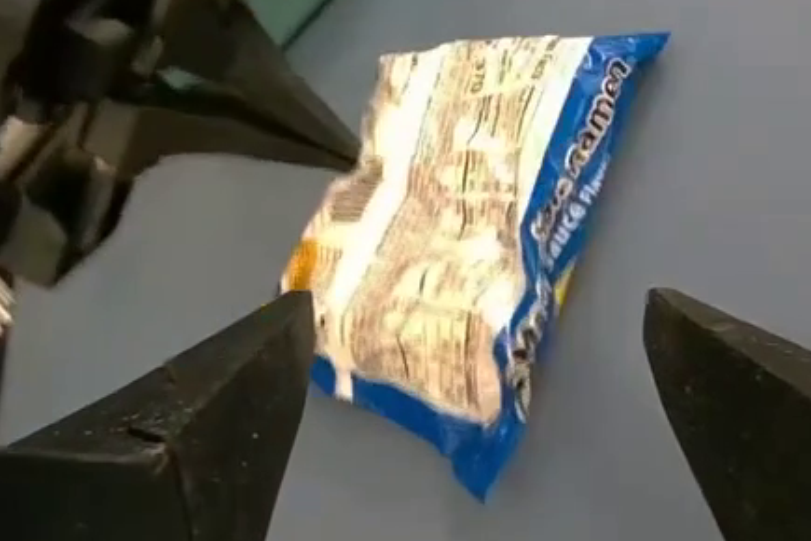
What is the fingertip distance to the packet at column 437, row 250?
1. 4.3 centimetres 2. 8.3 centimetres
2
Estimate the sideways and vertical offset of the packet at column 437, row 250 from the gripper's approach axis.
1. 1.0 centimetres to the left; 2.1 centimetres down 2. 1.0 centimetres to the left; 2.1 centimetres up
1
